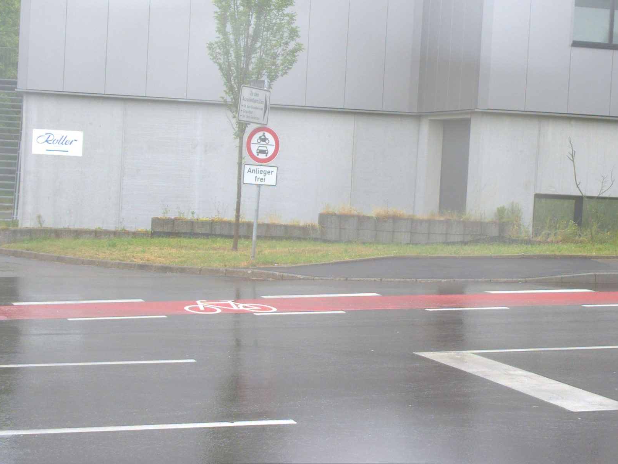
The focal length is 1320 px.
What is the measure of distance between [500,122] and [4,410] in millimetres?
21662

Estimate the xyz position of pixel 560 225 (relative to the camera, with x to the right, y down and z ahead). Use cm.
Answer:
(536, -14, 2818)

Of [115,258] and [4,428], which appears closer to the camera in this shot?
[4,428]

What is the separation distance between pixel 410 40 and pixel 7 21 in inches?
1163

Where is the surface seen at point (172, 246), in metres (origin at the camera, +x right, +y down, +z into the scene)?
(-2.59, 0.27, 25.10)

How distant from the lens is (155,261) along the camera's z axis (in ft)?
70.7

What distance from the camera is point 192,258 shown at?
72.0 ft

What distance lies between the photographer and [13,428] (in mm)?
8130

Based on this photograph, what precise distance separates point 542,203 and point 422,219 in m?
2.91

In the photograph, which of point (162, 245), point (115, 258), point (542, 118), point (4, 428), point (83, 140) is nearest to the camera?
point (4, 428)

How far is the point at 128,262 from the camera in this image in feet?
71.5

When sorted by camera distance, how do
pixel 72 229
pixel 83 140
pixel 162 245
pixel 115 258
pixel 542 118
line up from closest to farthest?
1. pixel 115 258
2. pixel 162 245
3. pixel 72 229
4. pixel 542 118
5. pixel 83 140

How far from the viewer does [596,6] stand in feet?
101

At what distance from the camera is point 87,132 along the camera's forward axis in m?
32.5

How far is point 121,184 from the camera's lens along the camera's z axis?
32797mm

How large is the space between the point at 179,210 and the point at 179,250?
9.14m

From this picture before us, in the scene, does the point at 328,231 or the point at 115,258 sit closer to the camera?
the point at 115,258

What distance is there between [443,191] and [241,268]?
14164mm

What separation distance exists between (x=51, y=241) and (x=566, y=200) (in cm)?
1401

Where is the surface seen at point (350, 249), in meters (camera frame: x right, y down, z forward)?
(0.76, 0.32, 24.56)

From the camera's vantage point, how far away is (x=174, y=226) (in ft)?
90.8

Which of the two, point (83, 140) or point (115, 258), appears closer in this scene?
point (115, 258)

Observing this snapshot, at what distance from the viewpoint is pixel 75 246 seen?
962 inches
